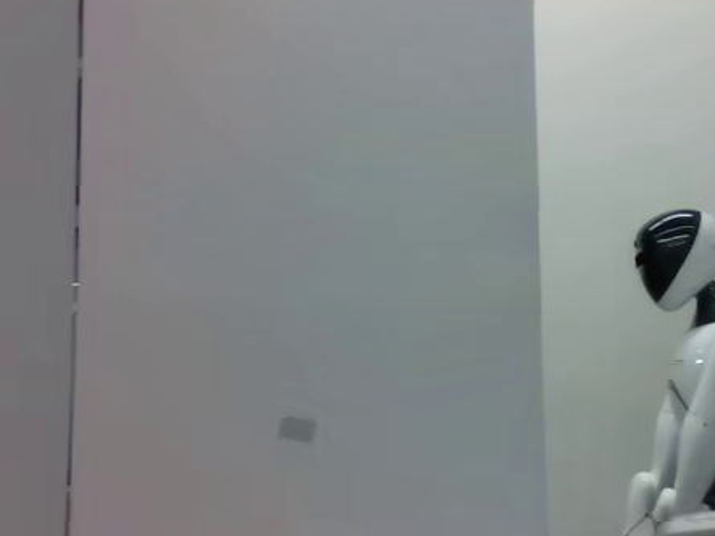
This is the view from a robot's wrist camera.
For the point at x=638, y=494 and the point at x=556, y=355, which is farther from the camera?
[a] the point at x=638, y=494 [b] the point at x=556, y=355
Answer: b
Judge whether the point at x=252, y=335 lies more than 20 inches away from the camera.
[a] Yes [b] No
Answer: a
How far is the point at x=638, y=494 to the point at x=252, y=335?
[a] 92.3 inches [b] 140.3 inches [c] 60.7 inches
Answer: c
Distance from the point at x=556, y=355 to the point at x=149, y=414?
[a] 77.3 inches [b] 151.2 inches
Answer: a
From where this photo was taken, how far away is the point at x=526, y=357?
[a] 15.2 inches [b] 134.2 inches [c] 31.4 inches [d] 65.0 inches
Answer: c
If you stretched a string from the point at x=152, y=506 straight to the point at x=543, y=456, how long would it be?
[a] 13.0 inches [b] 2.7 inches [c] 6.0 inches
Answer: a
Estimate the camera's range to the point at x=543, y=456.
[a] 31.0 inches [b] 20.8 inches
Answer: a
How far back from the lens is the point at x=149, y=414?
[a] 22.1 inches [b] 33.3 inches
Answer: b
